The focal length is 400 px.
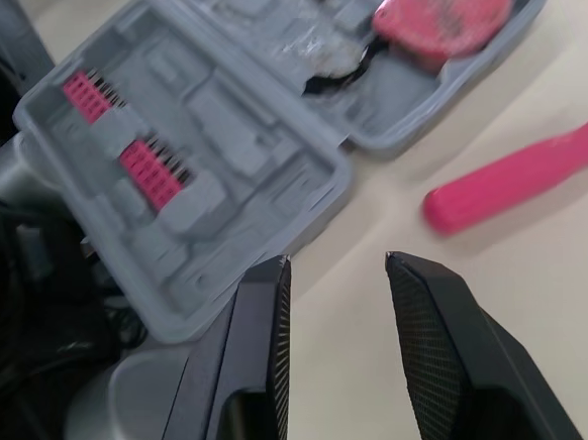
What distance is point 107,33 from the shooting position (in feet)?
0.838

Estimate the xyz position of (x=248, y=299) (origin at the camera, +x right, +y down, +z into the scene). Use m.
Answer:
(-0.008, 0.014, 0.071)

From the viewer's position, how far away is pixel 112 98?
0.806ft

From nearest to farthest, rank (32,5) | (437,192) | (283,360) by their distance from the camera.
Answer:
(283,360), (437,192), (32,5)

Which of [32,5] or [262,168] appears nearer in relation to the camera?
[262,168]

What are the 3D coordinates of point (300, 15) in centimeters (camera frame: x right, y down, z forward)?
(0.4, -12.3, 23.9)

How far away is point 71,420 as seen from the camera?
0.235 meters

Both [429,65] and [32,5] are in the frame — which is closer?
[429,65]

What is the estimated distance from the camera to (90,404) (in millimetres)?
236

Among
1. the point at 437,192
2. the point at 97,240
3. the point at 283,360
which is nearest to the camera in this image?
the point at 283,360

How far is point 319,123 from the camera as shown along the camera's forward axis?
194 millimetres

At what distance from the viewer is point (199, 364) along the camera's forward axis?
2.39 inches

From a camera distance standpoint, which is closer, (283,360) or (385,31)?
(283,360)

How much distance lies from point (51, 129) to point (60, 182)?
2.13 inches

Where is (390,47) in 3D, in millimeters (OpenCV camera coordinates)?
(51, -90, 207)

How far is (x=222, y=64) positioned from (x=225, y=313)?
18.9cm

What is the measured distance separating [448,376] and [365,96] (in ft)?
0.531

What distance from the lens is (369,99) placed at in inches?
7.75

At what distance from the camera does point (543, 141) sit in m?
0.166

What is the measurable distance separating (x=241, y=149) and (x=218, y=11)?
115mm

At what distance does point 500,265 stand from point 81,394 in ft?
0.838

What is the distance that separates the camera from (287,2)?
0.244m

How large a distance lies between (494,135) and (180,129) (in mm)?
165
